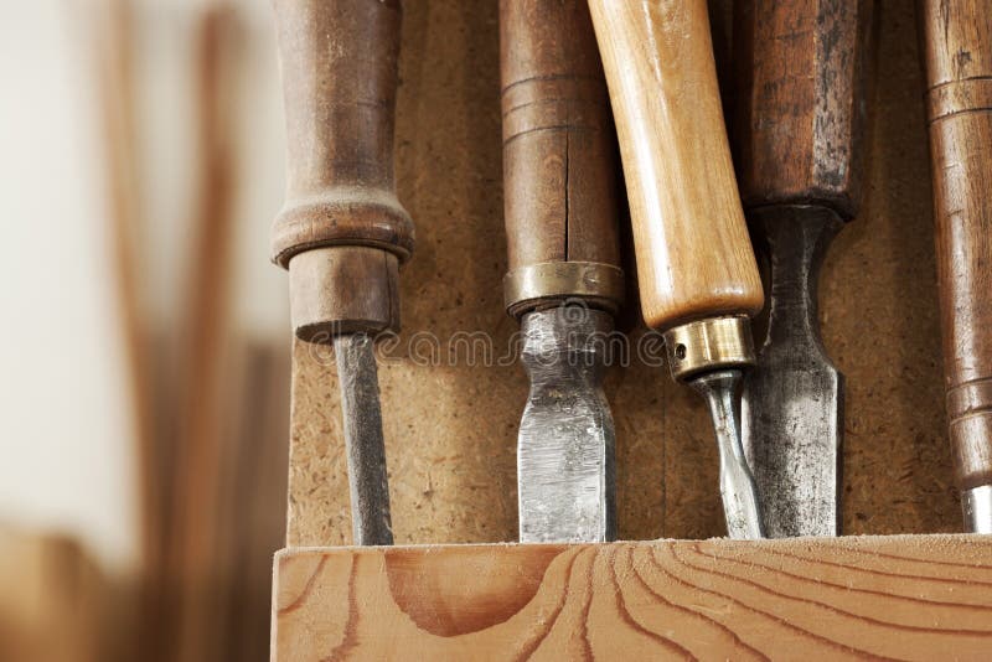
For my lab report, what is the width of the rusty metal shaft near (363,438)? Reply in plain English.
Maybe 0.3 in.
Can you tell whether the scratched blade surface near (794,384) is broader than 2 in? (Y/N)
N.
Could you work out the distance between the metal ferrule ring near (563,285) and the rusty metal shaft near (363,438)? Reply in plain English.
2.3 in
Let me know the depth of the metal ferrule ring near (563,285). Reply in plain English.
Approximately 14.8 in.
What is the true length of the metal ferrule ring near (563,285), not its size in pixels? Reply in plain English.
1.1 in.
